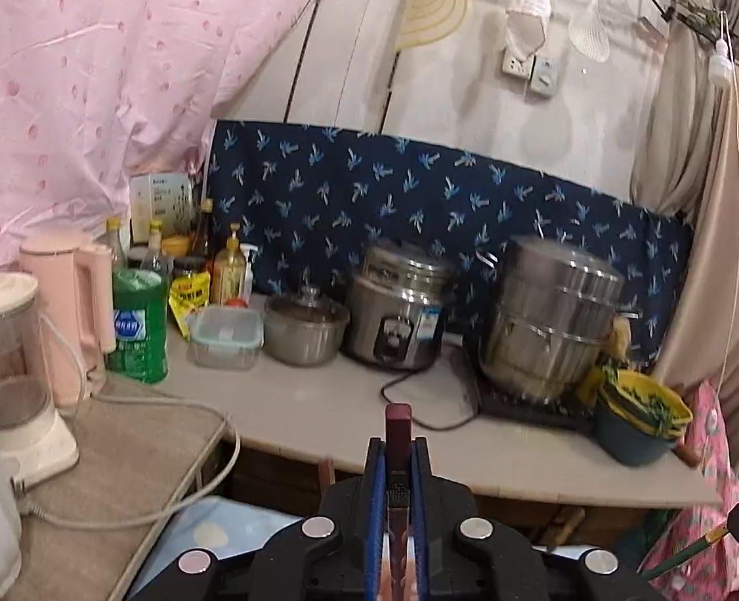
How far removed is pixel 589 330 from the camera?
28.30 inches

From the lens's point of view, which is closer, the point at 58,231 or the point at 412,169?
the point at 58,231

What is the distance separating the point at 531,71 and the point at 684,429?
103.1 centimetres

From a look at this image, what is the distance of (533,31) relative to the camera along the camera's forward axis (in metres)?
0.762

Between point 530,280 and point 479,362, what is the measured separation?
0.786 feet

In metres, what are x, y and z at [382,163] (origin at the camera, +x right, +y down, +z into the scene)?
(0.030, -0.363, 1.031)

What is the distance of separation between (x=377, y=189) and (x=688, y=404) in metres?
1.144

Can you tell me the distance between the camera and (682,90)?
0.838 m

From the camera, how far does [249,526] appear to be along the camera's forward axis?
18.08 inches

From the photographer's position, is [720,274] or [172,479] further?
[720,274]

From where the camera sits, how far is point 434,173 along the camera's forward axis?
1021mm

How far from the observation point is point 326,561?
0.066 metres

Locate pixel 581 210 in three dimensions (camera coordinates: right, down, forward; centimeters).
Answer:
(58.7, -26.6, 100.4)

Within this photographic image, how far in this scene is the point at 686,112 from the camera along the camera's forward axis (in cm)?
84.1

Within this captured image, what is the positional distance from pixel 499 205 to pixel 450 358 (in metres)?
0.435

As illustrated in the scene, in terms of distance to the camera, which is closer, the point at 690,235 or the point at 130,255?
the point at 130,255

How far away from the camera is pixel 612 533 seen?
74.2cm

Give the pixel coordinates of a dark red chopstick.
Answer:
[397, 548]
